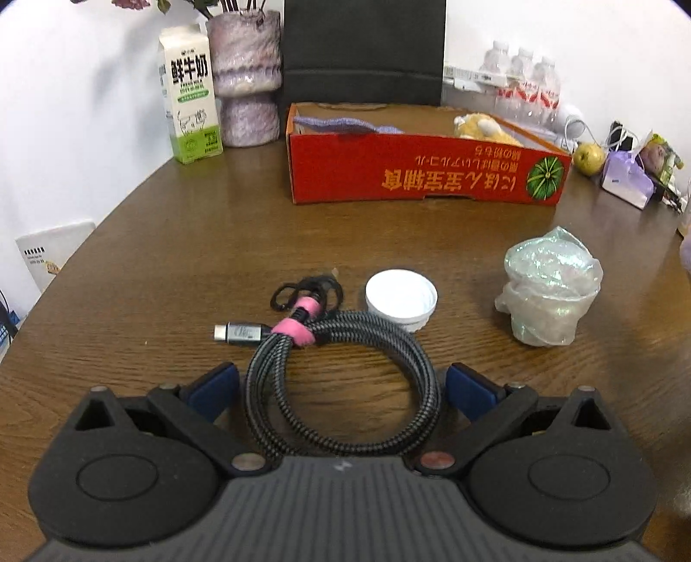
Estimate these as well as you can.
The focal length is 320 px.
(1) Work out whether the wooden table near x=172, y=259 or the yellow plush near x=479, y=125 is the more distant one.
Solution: the yellow plush
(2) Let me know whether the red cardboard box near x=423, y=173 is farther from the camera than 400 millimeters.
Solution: nope
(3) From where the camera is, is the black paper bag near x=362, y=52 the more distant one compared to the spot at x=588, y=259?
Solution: yep
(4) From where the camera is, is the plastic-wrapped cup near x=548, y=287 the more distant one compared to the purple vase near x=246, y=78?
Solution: nope
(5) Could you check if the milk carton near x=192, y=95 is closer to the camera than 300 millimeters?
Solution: nope
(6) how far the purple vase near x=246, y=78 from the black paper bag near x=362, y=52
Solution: around 7 inches
